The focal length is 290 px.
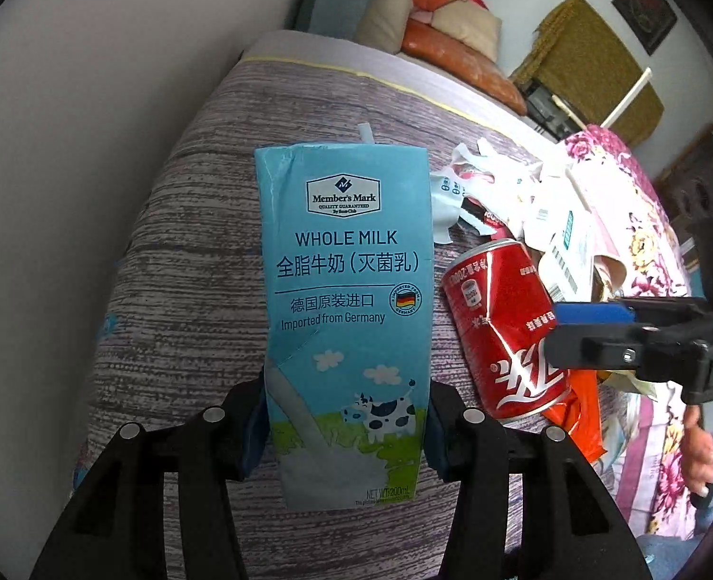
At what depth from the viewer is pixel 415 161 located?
76 mm

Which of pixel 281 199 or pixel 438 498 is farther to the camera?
pixel 438 498

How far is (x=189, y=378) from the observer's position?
0.367 feet

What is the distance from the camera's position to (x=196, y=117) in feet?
0.569

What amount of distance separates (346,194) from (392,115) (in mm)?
233

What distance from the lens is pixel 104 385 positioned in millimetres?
93

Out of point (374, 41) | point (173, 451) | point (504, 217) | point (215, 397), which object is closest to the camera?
point (173, 451)

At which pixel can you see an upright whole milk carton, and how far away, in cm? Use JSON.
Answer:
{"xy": [345, 312], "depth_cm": 7.9}

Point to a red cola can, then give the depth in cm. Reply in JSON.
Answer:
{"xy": [504, 331], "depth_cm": 14.0}

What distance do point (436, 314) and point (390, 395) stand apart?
9.8 centimetres

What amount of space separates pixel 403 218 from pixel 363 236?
1.2 centimetres

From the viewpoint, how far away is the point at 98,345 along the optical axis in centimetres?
9.9

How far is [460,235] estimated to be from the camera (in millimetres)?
209

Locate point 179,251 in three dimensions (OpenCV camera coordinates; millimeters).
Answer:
(-92, -20, 133)

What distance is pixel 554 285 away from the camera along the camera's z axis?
0.519ft

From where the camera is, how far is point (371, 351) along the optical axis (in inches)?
3.18

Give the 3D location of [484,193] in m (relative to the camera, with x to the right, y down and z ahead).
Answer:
(0.094, -0.070, 0.191)

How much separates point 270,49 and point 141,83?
0.571 feet

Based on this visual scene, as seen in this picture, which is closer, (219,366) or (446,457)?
(446,457)
